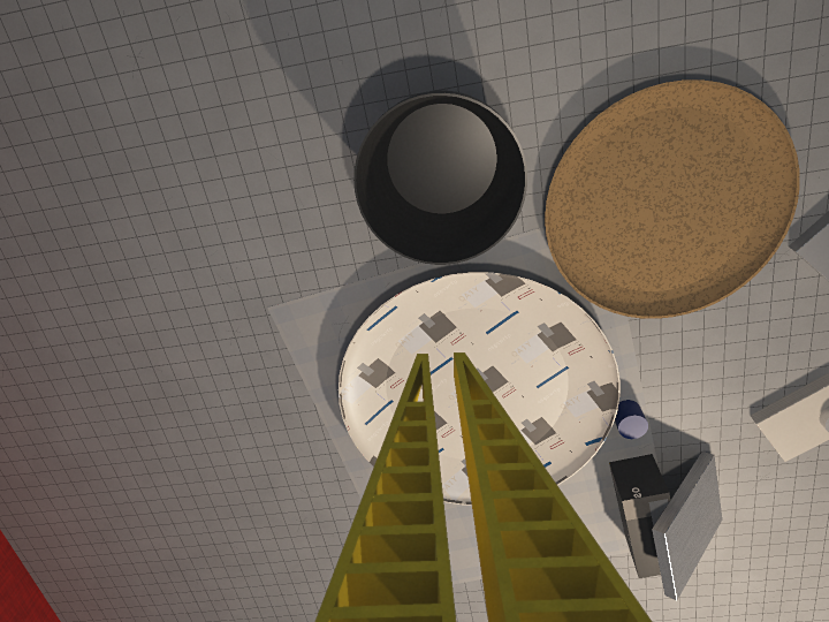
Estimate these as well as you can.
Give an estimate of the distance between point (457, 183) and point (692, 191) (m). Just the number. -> 0.198
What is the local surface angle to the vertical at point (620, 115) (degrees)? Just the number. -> 65
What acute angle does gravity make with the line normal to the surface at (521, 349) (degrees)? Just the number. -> 0
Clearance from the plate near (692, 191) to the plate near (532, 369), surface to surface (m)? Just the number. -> 0.010
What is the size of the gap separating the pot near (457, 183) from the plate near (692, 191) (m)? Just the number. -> 0.038
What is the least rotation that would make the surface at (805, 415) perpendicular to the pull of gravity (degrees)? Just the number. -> 0
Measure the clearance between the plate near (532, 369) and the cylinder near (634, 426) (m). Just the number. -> 0.004
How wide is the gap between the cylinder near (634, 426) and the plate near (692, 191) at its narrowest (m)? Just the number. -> 0.100
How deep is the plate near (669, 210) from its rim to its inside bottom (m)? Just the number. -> 0.012
